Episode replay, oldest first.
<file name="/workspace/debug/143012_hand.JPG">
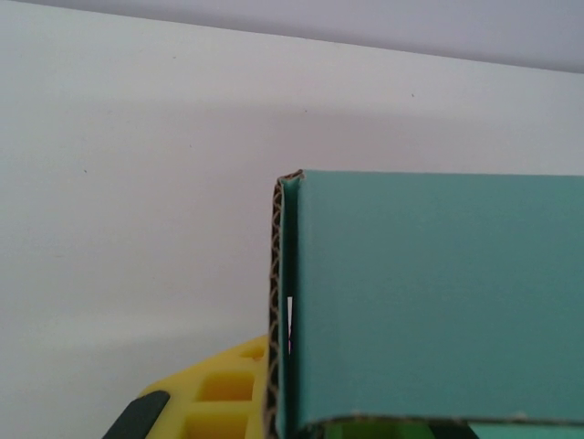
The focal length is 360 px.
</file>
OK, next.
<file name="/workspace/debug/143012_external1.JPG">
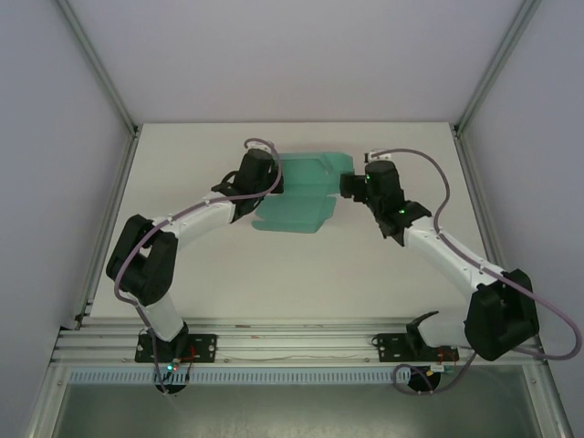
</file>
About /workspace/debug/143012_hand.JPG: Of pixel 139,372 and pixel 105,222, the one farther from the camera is pixel 105,222.
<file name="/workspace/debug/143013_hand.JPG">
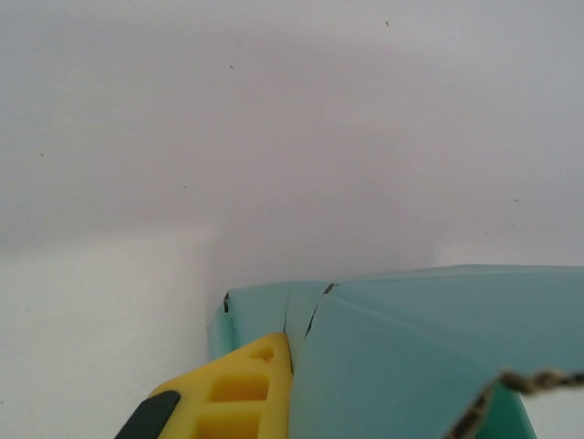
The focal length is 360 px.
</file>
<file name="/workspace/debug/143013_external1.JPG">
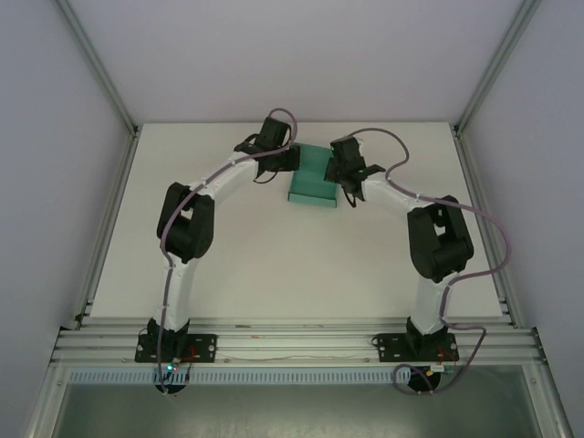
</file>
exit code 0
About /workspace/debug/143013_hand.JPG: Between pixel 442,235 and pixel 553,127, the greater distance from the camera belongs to pixel 553,127.
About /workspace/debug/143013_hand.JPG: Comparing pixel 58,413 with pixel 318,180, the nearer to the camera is pixel 58,413.
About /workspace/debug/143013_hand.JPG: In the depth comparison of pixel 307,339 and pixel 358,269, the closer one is pixel 307,339.
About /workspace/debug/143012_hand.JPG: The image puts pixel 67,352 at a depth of 20.3 centimetres.
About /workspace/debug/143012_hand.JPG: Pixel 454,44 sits 44.6 centimetres from the camera.
